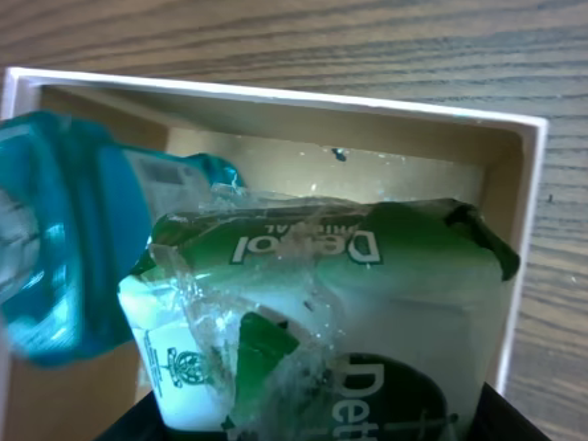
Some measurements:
true distance the surface at (x=139, y=39) to the surface at (x=539, y=272): 0.264 m.
farther from camera (the surface at (x=139, y=39) vs the surface at (x=550, y=235)): The surface at (x=139, y=39).
the surface at (x=273, y=440) depth: 0.063 m.
viewer distance to the surface at (x=121, y=433): 0.063 m.
line length the surface at (x=121, y=433) to the surface at (x=550, y=235): 0.209 m.
